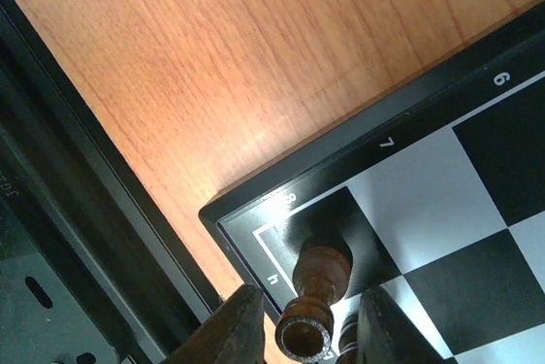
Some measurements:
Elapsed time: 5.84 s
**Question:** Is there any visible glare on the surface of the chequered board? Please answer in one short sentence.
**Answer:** Yes, a bright patch of glare is visible near the corner of the board.

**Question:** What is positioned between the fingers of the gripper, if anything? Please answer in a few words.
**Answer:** A dark brown turned piece

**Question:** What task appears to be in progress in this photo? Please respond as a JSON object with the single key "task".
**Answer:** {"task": "handling a chess piece at the corner of a chessboard"}

**Question:** Estimate the left/right move needed to align the gripper with the black frame rail near [67, 230].
**Answer:** left by 0.103 meters

**Question:** What's the offset between my fingertips and the board near [436, 201], per axis of my own frame?
**Answer:** right by 0.033 meters / up by 0.020 meters / forward by 0.019 meters

**Question:** How far does the black frame rail near [67, 230] lie from the point of view of this shot?
**Answer:** 0.156 meters

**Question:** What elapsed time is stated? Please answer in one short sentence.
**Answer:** The stated elapsed time is 5.84 s.

